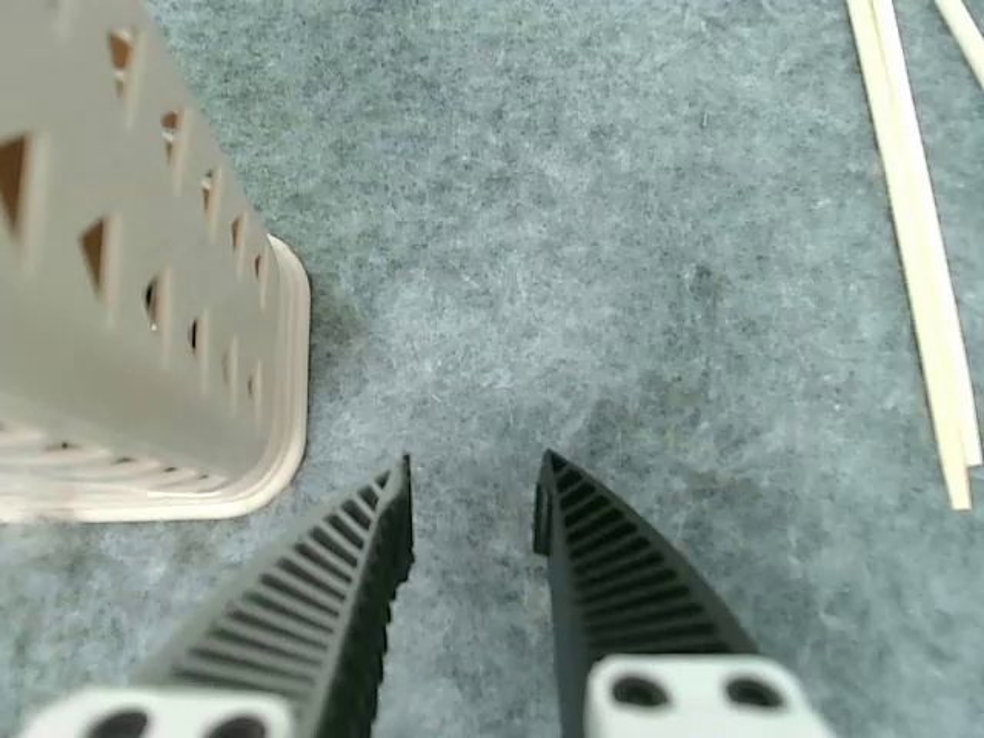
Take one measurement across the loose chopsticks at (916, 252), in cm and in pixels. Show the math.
Actual span ≈ 1.1 cm
Endpoints: (900, 256), (944, 247)
Span in the image = √((944 − 900)² + (256 − 247)²) = 45 px
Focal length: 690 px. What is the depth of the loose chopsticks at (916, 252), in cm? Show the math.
Depth = focal length × actual span / span in the image = 690 × 1.1 / 45 = 16.9 cm
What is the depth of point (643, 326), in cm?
17.0
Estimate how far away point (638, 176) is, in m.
0.18
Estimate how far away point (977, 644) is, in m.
0.15
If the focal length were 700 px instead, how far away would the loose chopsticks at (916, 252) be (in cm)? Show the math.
Depth = focal length × actual span / span in the image = 700 × 1.1 / 45 = 17.1 cm
